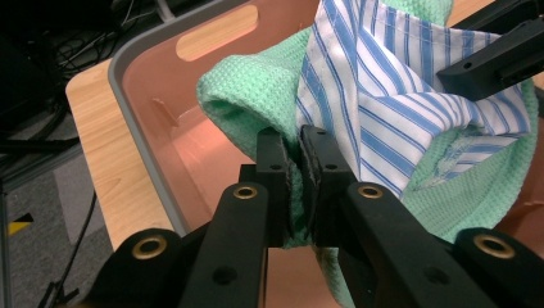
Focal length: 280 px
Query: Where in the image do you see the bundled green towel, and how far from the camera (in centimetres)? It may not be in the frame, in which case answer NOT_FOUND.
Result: (x=257, y=103), 10.0cm
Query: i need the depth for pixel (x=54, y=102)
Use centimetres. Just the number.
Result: 127.2
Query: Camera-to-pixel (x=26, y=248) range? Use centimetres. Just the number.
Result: 101.2
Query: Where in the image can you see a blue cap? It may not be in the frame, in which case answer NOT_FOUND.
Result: NOT_FOUND
